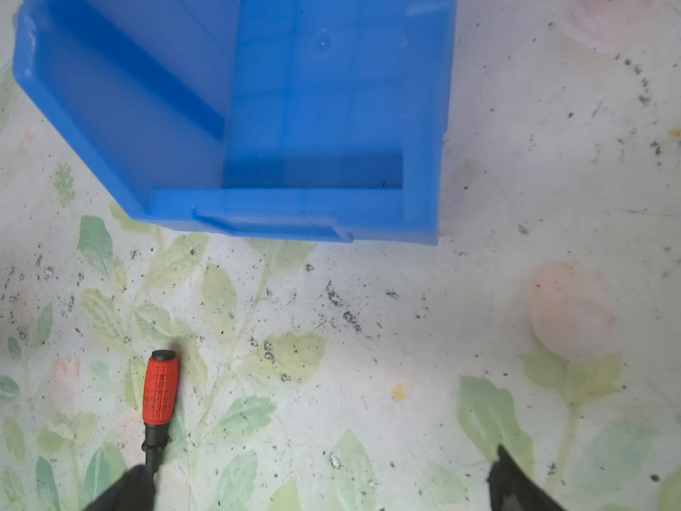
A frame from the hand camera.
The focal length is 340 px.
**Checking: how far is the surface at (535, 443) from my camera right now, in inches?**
I'd estimate 6.3 in.

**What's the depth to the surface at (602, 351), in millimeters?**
It's about 158 mm away.

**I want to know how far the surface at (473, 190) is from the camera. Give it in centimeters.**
Maybe 18.2 cm.

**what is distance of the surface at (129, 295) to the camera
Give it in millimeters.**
Somewhere near 238 mm.

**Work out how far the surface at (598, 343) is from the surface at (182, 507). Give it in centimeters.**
Approximately 25.2 cm.

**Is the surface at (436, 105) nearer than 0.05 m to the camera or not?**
No

